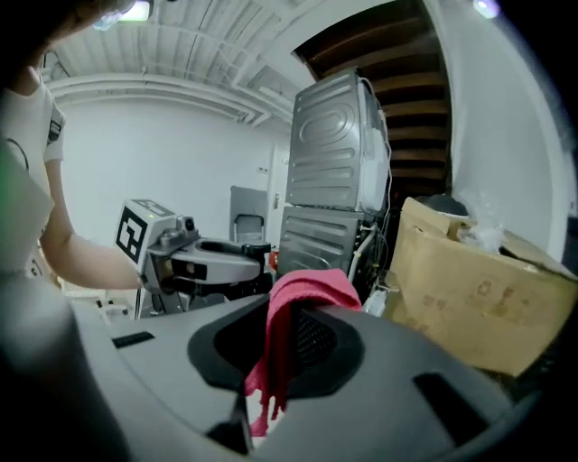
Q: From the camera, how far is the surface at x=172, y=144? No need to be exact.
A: 1.36m
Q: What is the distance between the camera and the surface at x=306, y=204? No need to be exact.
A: 0.76m
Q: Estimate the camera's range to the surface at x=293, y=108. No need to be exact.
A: 0.77m
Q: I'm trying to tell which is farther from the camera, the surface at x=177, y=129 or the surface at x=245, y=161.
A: the surface at x=245, y=161
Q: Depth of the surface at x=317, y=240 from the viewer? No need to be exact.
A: 0.72m
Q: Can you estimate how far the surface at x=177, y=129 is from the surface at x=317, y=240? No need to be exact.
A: 2.24m
